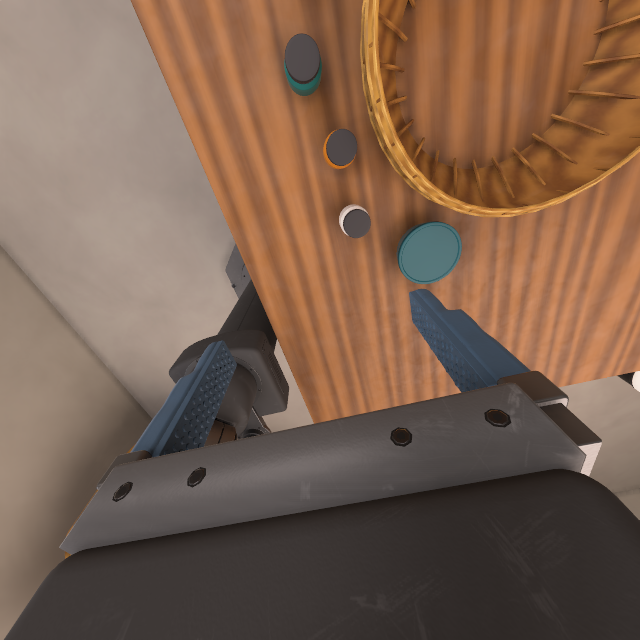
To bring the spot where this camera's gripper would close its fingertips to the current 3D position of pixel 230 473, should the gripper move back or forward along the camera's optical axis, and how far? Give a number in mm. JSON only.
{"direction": "back", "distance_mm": 93}

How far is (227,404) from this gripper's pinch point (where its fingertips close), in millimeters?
415

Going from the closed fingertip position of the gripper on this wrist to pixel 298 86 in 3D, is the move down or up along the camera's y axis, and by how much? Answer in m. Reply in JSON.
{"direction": "up", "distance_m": 0.360}

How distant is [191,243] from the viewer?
49.77 inches

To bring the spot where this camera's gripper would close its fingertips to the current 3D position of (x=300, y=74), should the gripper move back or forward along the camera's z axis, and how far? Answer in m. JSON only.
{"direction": "forward", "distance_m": 0.212}

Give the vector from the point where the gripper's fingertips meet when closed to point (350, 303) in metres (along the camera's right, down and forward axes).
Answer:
(0.074, -0.045, 0.456)

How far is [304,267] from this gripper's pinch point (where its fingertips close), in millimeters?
430

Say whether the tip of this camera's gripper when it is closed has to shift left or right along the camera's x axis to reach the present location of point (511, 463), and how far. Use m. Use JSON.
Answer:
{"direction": "right", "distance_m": 0.037}

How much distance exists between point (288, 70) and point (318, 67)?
0.139 feet

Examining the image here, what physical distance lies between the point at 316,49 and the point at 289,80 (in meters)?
0.06

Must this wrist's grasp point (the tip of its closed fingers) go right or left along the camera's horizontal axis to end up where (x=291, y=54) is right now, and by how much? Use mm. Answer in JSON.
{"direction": "left", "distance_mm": 37}

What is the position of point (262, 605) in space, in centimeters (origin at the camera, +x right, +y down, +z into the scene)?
(-0.9, 4.4, 4.0)

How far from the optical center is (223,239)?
1.26 m

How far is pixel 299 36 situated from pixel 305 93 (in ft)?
0.22

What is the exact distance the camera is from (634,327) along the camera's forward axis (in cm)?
66.1

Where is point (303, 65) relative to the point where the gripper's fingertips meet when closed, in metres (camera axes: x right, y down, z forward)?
(-0.021, -0.363, 0.208)

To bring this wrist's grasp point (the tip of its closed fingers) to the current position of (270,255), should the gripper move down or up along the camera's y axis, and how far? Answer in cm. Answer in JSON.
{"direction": "up", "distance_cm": 14.4}

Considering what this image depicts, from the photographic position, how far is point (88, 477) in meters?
1.36

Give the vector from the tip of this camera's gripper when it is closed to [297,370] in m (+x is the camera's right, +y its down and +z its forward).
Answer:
(-0.059, 0.131, 0.550)

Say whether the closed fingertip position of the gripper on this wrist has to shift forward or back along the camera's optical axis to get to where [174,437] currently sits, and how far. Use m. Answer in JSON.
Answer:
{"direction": "back", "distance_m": 0.055}
